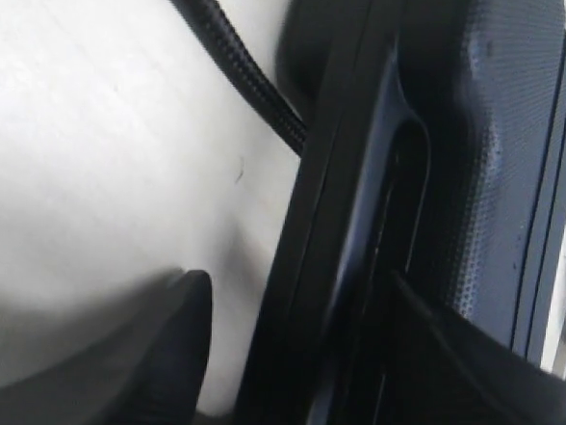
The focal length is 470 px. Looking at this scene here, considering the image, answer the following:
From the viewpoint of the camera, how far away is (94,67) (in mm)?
101

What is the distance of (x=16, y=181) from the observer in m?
0.092

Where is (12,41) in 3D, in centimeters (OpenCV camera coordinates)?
(-5.0, -3.1, 8.7)

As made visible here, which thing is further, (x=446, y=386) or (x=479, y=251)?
(x=479, y=251)

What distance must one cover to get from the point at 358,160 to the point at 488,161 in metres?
0.038

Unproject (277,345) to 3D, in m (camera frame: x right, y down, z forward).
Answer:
(-0.001, 0.030, 0.110)

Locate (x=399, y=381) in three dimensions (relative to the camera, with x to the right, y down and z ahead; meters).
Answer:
(0.026, 0.037, 0.107)

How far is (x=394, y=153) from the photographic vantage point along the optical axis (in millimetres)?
122

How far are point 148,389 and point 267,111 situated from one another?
0.315ft

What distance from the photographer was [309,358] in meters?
0.106

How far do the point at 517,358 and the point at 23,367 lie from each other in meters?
0.093

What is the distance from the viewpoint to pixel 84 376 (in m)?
0.068

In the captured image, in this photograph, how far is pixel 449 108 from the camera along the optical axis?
0.119m

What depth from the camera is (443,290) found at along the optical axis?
12.0 centimetres

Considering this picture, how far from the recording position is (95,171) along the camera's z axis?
105 millimetres

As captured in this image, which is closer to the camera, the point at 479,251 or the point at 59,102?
the point at 59,102

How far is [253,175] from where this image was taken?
0.150 meters

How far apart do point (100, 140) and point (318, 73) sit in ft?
0.233

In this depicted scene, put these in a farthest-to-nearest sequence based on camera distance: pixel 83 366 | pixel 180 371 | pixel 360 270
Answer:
pixel 360 270
pixel 180 371
pixel 83 366

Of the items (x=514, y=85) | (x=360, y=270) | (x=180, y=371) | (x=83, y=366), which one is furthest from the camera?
(x=514, y=85)

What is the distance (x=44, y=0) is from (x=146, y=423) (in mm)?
79

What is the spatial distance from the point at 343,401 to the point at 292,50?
0.336 feet
